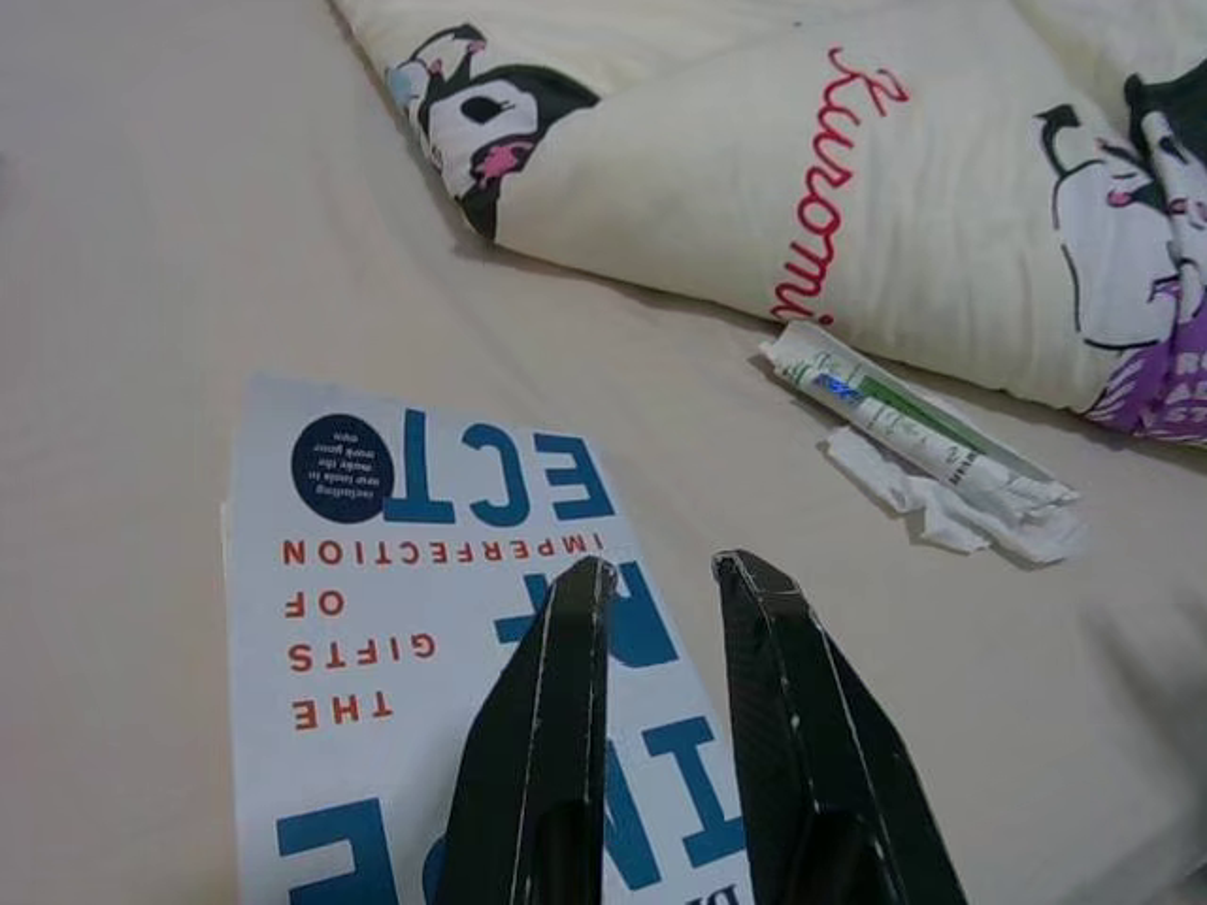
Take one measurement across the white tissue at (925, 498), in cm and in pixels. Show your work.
True size ≈ 10.7 cm
Endpoints: (837, 466), (1073, 552)
Size in pixels = sqrt((1073 - 837)^2 + (552 - 466)^2) = 251 px
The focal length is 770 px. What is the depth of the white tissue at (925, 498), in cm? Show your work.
Distance from the camera = focal length * true size / size in pixels = 770 * 10.7 / 251 = 32.8 cm
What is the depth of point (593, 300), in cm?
40.4
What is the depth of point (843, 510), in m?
0.337
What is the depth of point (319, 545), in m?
0.231
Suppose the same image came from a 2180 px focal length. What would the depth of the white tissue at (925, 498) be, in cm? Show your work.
Distance from the camera = focal length * true size / size in pixels = 2180 * 10.7 / 251 = 92.9 cm
